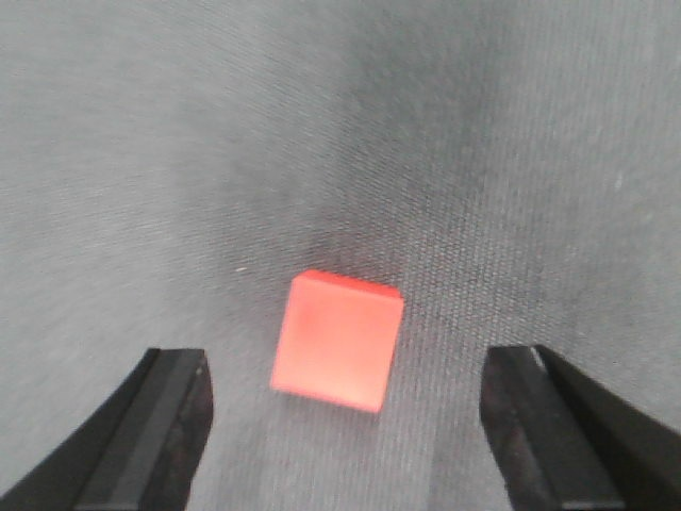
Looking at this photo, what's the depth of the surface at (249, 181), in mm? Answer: The camera is 194 millimeters from the surface at (249, 181).
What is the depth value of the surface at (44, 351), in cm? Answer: That's 19.8 centimeters.
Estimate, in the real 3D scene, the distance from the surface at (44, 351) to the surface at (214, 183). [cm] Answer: About 9.0 centimeters apart.
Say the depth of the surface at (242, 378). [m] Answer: About 0.194 meters.
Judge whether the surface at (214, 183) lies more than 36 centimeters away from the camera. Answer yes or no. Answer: no
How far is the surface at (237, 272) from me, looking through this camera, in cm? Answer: The surface at (237, 272) sits about 19.4 centimeters away.
